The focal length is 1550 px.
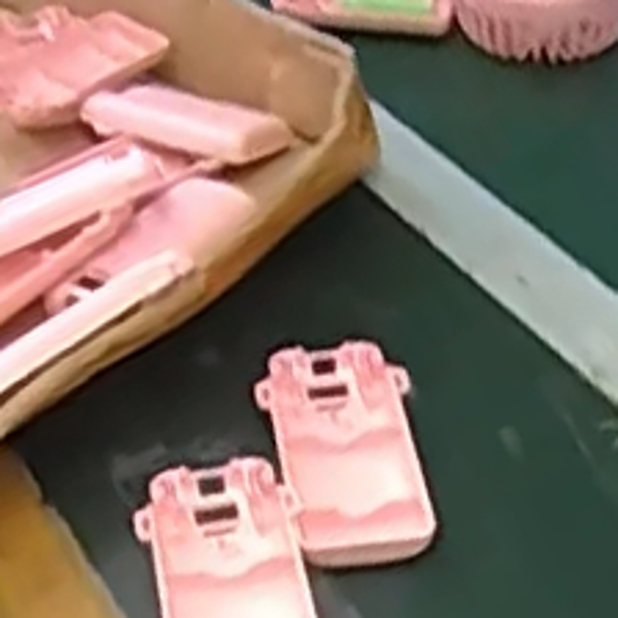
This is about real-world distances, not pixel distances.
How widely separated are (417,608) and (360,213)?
0.23m

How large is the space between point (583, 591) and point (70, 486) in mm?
178

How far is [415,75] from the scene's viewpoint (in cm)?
84.1

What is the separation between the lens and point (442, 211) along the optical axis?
2.221 ft

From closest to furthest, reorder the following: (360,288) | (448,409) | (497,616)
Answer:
(497,616) < (448,409) < (360,288)

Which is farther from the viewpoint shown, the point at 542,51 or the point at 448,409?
the point at 542,51

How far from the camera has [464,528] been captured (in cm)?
52.4

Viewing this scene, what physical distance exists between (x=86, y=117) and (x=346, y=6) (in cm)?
18.9

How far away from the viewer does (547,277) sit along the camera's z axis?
632 millimetres

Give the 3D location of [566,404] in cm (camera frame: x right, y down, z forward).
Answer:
(9.4, 3.4, 57.6)

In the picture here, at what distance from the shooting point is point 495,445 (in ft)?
1.83

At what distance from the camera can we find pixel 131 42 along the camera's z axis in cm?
75.7

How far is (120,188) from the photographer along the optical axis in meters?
0.62

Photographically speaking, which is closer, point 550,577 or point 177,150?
point 550,577

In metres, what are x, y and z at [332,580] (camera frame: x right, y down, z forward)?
(0.007, 0.086, 0.503)

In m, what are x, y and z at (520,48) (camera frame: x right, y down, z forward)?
(0.108, -0.133, 0.791)

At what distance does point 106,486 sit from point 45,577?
40mm

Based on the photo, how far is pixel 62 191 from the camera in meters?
0.61

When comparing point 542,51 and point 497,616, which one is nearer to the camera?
point 497,616

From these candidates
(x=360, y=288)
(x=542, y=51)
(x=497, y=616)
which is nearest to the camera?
(x=497, y=616)

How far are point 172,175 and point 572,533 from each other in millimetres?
234

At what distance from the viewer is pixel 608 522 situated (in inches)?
20.61

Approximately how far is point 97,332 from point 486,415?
5.69 inches
